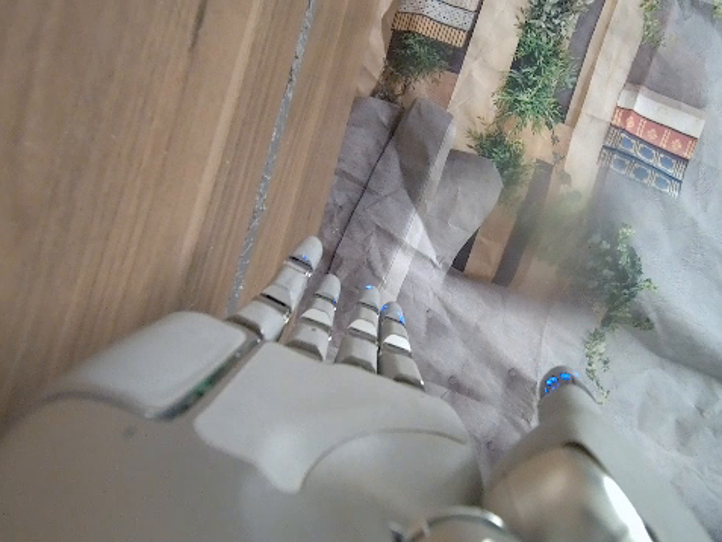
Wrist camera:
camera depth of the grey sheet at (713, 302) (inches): 19.5
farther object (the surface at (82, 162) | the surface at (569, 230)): surface at (569, 230)
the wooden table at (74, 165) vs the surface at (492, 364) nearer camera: wooden table at (74, 165)
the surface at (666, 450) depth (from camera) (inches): 19.5
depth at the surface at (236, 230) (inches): 9.9
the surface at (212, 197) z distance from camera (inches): 8.2
